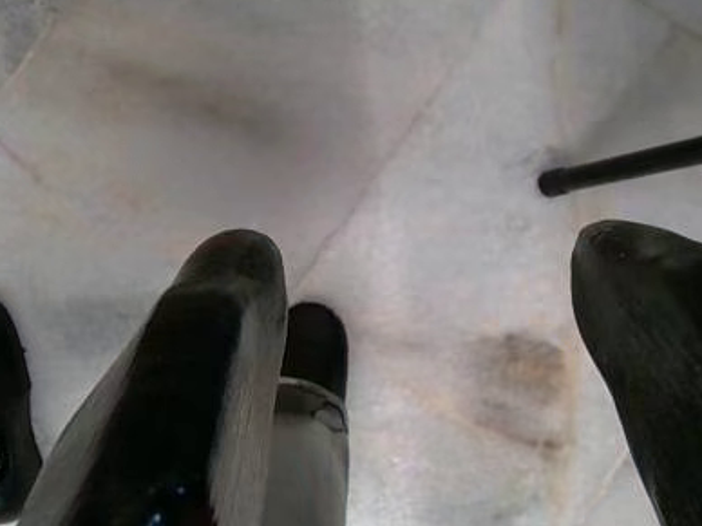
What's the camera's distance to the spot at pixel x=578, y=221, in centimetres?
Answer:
66.5
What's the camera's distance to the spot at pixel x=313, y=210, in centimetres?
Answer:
66.0
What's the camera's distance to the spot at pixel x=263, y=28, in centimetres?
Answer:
65.9
